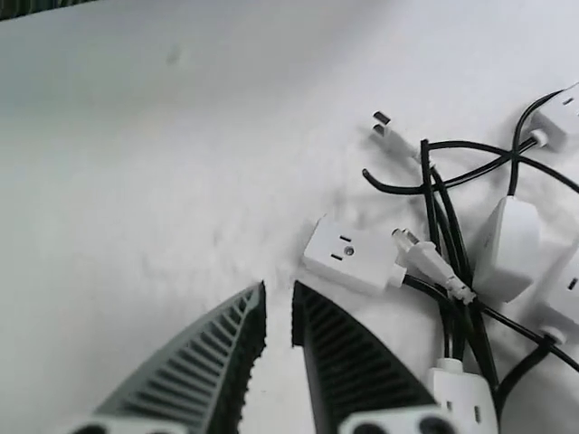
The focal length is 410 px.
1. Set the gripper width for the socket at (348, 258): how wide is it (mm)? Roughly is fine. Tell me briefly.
33 millimeters wide.
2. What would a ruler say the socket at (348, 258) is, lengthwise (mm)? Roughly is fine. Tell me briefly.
Looks like 56 millimeters.
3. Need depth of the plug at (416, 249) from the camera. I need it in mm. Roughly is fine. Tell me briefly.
Maybe 222 millimeters.
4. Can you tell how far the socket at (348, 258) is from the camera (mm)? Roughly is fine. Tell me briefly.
Maybe 228 millimeters.
